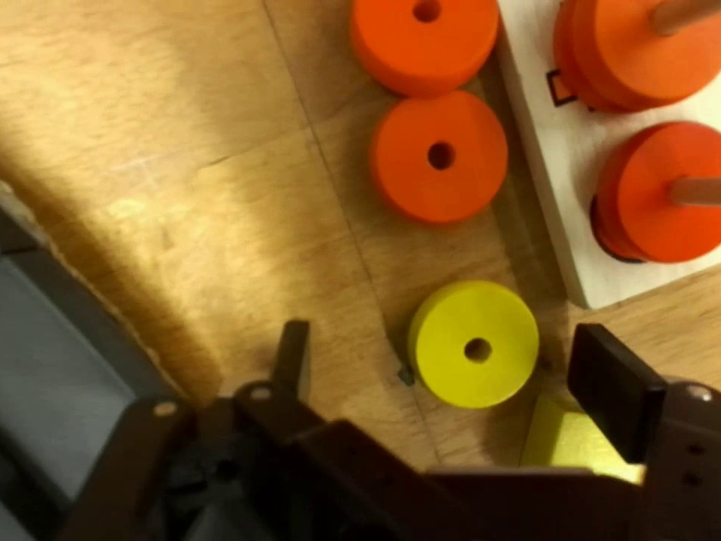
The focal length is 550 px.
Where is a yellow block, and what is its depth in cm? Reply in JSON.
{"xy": [475, 335], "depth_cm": 15.2}
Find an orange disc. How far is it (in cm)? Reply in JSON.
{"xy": [438, 151], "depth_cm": 15.2}
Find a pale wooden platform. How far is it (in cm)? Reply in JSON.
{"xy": [170, 117], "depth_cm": 15.1}
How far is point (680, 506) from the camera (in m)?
0.077
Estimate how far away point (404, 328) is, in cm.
16.4
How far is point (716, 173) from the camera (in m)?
0.140
